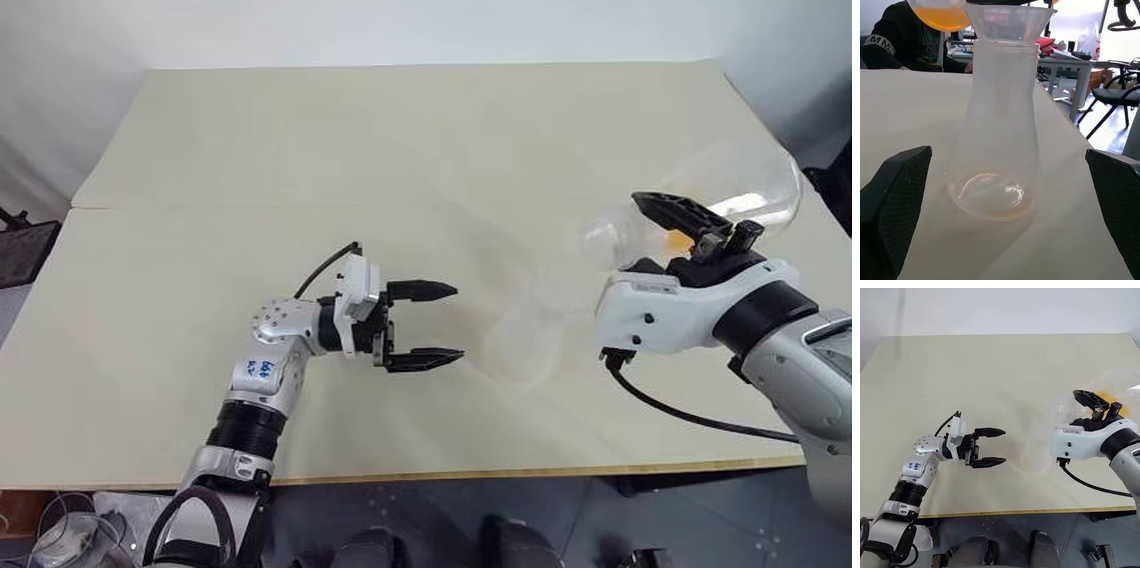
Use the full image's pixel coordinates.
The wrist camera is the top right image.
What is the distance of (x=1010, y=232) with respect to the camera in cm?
17.1

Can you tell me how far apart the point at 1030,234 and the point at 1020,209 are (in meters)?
0.025

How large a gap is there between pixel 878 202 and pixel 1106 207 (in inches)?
3.03

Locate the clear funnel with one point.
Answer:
(1008,21)

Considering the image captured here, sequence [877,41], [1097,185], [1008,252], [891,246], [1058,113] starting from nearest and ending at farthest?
[891,246]
[1097,185]
[1008,252]
[1058,113]
[877,41]

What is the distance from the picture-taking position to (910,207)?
74 mm

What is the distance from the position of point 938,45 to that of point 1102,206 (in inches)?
42.62

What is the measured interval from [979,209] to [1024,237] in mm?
42

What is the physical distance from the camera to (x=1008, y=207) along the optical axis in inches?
7.53

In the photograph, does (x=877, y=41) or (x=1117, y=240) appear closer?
(x=1117, y=240)

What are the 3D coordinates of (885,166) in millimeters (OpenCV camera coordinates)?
(-36, 8, 71)

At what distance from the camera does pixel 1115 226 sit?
0.080 m

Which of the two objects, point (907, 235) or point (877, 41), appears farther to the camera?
point (877, 41)

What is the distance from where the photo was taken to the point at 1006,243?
16.1 cm

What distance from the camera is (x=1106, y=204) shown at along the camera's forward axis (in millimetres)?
87

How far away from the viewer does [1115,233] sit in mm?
81

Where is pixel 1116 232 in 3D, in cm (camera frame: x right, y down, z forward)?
(4.0, 3.2, 8.0)

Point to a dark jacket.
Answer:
[905, 34]

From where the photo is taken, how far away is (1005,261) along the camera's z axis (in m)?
0.147
